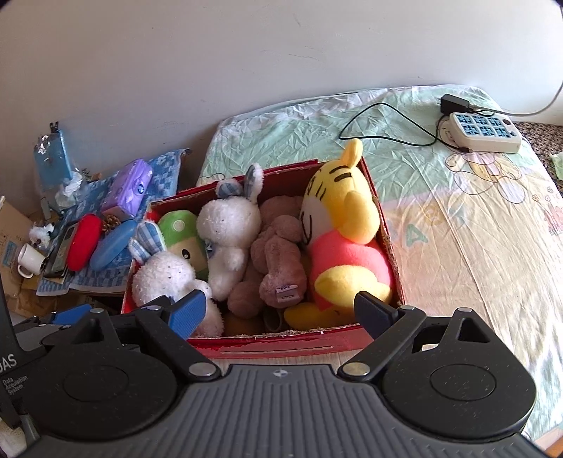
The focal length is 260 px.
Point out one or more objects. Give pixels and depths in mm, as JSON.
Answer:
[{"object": "bedsheet", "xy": [474, 211], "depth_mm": 340}]

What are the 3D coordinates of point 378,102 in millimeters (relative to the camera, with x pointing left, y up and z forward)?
(-226, 297, 538)

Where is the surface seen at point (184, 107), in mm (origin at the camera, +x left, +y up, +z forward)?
(274, 340, 643)

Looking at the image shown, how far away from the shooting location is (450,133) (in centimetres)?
43.6

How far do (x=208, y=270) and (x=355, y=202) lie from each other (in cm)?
17.8

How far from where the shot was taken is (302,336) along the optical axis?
19.7 centimetres

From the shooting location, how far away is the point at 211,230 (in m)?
0.280

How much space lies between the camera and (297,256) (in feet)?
0.853

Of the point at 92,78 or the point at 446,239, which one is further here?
the point at 92,78

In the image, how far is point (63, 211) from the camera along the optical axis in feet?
2.382

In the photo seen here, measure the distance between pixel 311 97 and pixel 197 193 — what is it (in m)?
0.453

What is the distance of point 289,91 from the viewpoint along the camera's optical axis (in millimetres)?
609

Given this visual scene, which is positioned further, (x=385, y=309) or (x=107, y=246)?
(x=107, y=246)

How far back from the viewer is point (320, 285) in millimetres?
191

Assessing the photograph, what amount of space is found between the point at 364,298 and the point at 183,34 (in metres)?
0.670

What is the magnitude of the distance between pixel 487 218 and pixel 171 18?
766mm

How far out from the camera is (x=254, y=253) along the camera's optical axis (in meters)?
0.288

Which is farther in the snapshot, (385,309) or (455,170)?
(455,170)
